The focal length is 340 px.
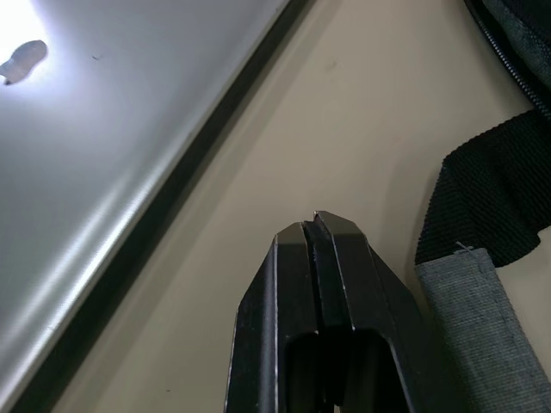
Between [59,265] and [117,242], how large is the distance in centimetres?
1.8

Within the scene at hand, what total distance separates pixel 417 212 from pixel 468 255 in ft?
0.069

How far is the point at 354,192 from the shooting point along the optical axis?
112mm

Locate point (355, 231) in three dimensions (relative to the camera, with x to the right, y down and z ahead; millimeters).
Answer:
(19, 6, 81)

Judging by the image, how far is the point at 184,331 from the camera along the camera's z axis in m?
0.100

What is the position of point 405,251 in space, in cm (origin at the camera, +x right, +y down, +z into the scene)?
(3.9, 1.4, 10.1)

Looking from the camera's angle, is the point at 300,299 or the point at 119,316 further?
the point at 119,316

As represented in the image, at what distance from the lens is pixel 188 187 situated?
11.8 cm

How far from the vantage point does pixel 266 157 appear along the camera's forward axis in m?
0.122

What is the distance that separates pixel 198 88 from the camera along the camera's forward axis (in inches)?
4.80

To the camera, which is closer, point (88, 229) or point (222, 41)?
point (88, 229)

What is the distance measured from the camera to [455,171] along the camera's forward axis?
10.1 centimetres

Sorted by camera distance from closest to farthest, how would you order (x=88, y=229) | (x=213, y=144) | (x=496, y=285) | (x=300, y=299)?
(x=300, y=299) → (x=496, y=285) → (x=88, y=229) → (x=213, y=144)

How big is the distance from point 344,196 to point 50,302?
0.305 ft

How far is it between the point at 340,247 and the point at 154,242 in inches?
2.54

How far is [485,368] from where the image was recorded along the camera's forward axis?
0.075m

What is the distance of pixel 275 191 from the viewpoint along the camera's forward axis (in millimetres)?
116

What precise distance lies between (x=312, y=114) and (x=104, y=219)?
81 millimetres

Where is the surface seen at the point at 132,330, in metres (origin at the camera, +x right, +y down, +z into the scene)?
(-0.043, 0.037, 0.101)

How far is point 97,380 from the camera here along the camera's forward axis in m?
0.097

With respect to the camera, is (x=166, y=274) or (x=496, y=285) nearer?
(x=496, y=285)

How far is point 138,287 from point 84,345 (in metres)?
0.022

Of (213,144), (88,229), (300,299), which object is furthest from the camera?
(213,144)
